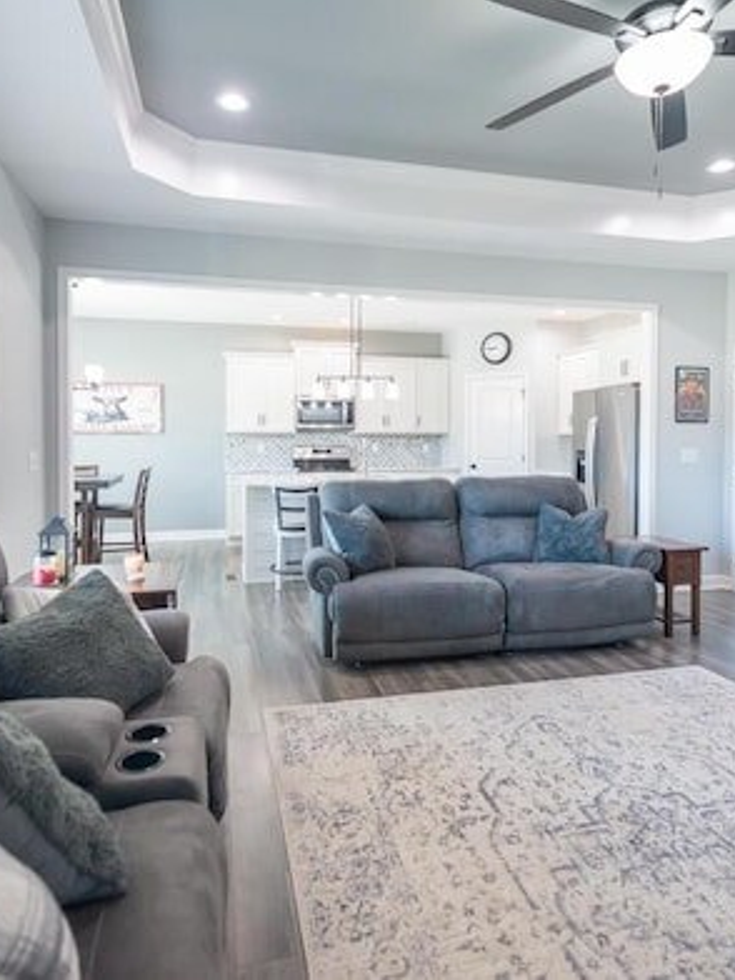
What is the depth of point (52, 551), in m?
3.11
